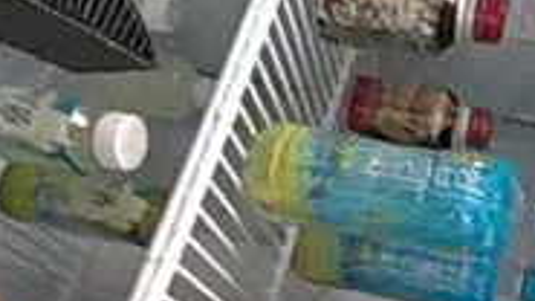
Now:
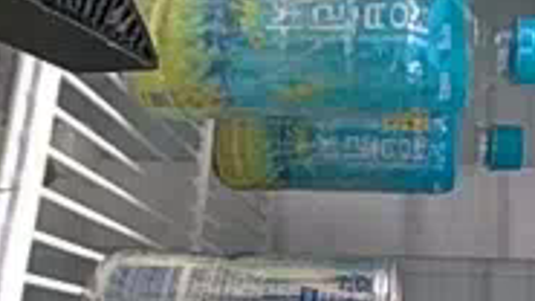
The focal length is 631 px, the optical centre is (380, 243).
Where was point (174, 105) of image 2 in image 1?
[278, 212]
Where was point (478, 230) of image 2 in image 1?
out of view
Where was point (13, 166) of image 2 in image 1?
[161, 245]
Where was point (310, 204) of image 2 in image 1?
out of view
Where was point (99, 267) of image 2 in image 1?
out of view
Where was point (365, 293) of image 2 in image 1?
out of view
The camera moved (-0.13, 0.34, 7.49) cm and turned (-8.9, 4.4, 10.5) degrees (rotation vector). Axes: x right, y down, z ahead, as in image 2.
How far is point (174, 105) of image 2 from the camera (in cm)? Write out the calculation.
Same point in image 1: (278, 212)
Lens distortion: small
Without the rotation = (278, 212) rotated by (8.9, -4.4, -10.5) degrees = (212, 136)
Disparity in x = 212 - 174 = 38 px
Pixels from centre = 212 - 380 = -168 px
Depth = (focal length × move right - pixels from centre × move ahead) / disparity = (631 × (-0.13) - (-168) × 7.49) / 38 = (-82.03 - (-1258.32)) / 38 = 1176.29 / 38 = 31.0 cm
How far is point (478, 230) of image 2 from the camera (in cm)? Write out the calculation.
Same point in image 1: out of view, so can't triangulate
Depth ≈ 55.1 cm
